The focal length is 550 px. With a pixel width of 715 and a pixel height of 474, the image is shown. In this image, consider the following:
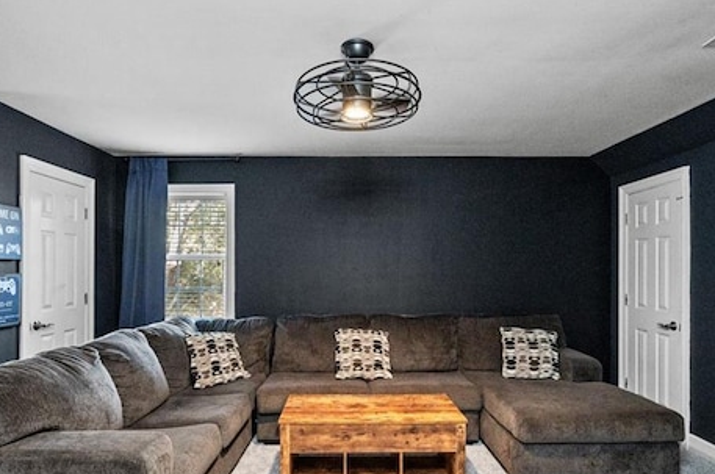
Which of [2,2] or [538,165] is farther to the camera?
[538,165]

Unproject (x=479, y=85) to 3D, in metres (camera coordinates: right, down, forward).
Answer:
(0.69, -0.86, 3.18)

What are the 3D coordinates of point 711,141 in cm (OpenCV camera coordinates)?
(241, -65, 387)

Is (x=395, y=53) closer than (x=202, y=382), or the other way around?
(x=395, y=53)

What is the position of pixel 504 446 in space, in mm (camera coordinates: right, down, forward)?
(908, 1300, 3419)

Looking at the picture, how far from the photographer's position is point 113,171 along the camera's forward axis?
5124 mm

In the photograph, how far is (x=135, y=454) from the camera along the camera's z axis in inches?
80.0

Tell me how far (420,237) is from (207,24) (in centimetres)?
322

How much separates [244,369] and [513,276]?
261 cm

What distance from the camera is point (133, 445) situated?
210 cm

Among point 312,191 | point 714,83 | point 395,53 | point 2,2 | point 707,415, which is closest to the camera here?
point 2,2

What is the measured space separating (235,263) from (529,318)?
267 cm

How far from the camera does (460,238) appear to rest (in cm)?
520

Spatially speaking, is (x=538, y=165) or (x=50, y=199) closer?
(x=50, y=199)

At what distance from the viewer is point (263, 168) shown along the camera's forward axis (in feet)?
17.0

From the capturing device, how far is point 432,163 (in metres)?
5.22

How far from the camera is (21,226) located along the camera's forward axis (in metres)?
3.57

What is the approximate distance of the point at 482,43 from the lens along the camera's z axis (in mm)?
2568

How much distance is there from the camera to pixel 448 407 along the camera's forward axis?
3233mm

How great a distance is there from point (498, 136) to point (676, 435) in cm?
241

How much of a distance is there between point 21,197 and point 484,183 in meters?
3.80

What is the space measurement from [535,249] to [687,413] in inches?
70.9

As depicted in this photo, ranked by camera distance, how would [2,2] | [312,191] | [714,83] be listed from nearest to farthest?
[2,2], [714,83], [312,191]
